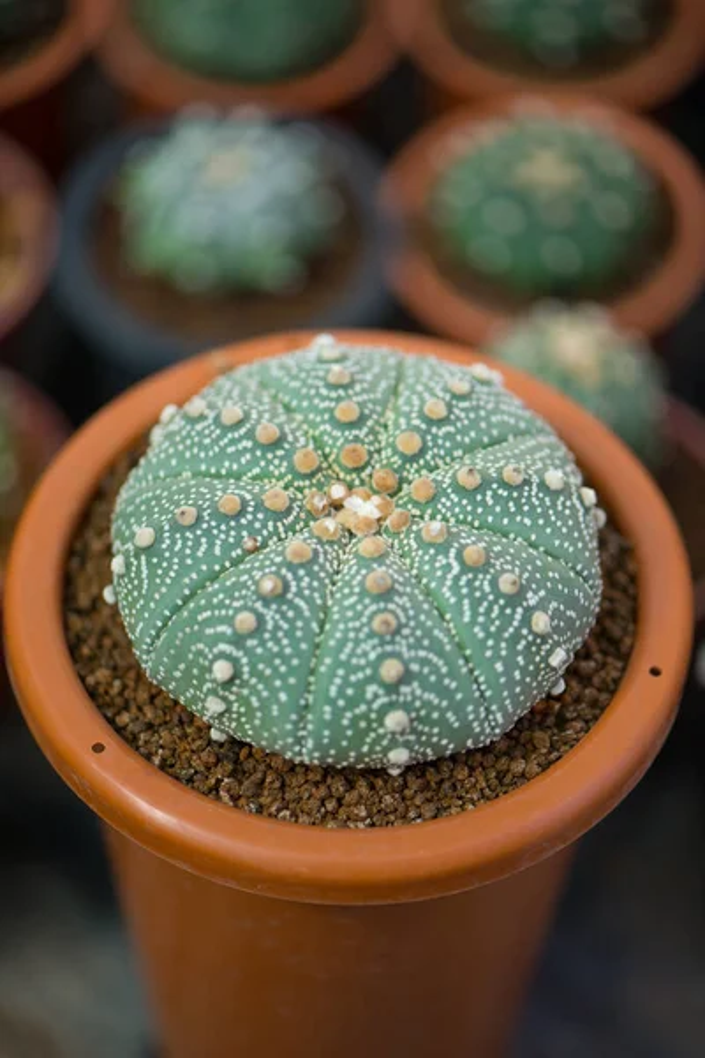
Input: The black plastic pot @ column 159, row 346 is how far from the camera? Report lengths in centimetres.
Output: about 41.9 centimetres
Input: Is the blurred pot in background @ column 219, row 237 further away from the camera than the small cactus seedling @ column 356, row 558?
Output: yep
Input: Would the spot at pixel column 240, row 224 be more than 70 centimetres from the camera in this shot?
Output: nope
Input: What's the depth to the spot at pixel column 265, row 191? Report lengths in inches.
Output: about 16.6 inches
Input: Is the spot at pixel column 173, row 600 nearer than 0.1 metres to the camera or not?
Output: nope
